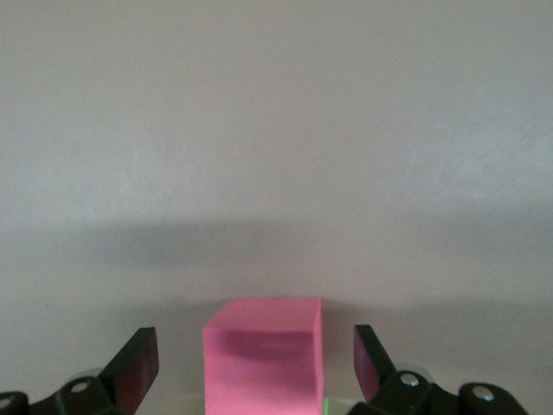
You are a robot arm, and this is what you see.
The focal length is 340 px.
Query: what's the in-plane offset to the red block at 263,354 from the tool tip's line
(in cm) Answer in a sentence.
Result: The in-plane displacement between the gripper axis and the red block at 263,354 amounts to 0.4 cm right and 1.3 cm down.
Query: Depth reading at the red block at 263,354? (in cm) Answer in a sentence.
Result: The camera sees the red block at 263,354 at a depth of 16.6 cm.
